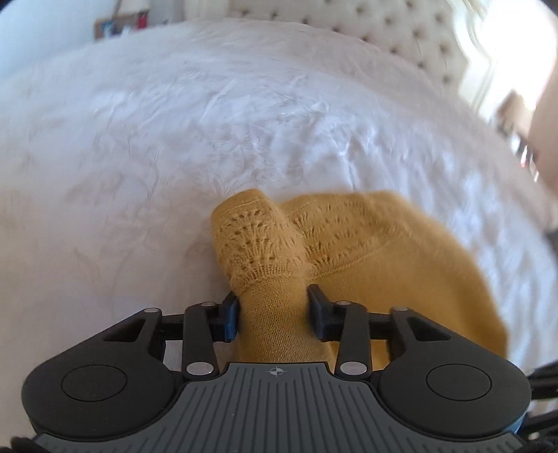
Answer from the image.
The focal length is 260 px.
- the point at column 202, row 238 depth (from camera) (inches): 6
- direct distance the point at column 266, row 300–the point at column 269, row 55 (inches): 27
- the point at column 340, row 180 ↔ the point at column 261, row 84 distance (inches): 10
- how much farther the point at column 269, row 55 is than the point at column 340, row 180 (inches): 13
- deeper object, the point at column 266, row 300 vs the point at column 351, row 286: point at column 351, row 286
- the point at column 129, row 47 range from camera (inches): 17
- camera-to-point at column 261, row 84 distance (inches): 15
